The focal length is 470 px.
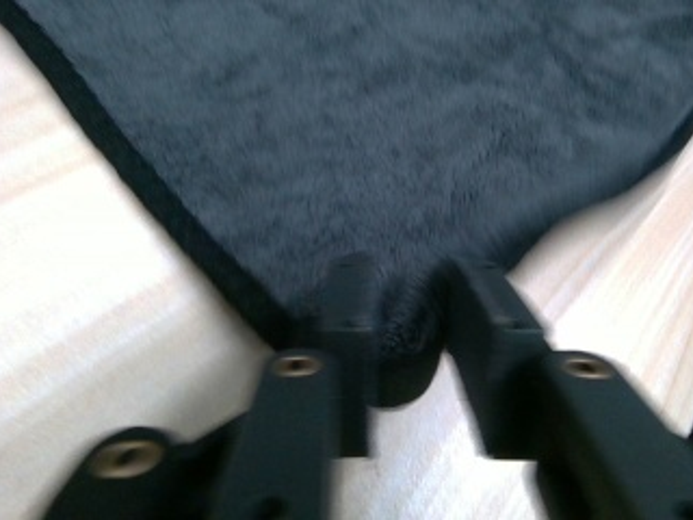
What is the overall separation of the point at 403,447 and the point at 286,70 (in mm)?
142

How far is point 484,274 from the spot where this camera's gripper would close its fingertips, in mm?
23

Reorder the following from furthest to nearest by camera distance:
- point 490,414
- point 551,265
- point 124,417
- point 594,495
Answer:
1. point 551,265
2. point 124,417
3. point 490,414
4. point 594,495

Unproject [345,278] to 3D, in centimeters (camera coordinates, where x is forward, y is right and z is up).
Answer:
(9.5, 0.0, -0.4)

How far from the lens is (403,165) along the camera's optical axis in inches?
6.71

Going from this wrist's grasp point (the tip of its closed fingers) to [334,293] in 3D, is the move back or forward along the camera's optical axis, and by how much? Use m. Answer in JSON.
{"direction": "back", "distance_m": 0.024}

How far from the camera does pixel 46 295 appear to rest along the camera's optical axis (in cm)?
12.5

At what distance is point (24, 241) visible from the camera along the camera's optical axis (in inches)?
5.15

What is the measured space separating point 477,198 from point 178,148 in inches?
4.03

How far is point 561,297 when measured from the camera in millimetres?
162

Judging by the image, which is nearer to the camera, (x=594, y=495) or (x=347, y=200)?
(x=594, y=495)

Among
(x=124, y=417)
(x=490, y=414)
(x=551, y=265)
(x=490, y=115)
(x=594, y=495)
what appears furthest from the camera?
(x=490, y=115)

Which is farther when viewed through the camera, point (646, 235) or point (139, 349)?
point (646, 235)

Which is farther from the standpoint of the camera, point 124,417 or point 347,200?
point 347,200

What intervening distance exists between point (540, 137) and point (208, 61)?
0.135 metres

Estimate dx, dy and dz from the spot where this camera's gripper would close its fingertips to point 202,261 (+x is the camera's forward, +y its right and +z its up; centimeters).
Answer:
(1.2, -5.3, 0.7)

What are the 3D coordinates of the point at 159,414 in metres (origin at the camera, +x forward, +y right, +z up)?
(0.118, -0.046, -0.038)

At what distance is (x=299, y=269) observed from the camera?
5.13 inches

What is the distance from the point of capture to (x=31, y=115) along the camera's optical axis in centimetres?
15.0

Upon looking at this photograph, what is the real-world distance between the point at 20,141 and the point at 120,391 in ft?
0.273

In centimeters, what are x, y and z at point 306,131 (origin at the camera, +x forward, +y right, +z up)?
(17.0, -1.4, 4.6)

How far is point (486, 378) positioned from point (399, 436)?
0.194 ft

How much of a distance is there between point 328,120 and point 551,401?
136 millimetres

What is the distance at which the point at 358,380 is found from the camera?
0.076 metres

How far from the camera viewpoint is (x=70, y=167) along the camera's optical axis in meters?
0.144

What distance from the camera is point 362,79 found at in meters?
0.190

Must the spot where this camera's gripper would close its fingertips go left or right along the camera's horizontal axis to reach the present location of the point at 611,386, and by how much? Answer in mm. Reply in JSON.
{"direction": "right", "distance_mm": 22}
